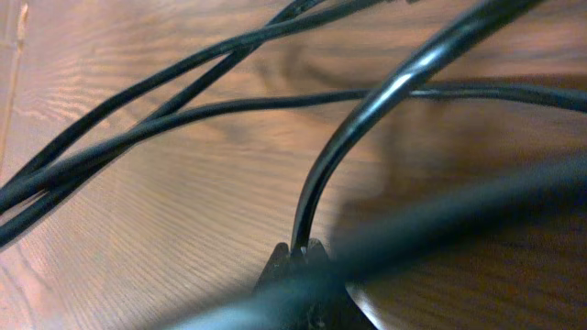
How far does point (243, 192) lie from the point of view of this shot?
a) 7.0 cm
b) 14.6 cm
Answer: b)
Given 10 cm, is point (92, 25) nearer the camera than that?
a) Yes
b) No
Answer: b)
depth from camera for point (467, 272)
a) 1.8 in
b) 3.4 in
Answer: b)
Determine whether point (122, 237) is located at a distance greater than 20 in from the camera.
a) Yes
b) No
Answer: b)
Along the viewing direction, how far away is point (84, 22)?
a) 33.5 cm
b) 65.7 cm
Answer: a)
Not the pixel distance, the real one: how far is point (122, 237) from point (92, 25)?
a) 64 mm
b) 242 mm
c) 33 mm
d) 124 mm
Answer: b)
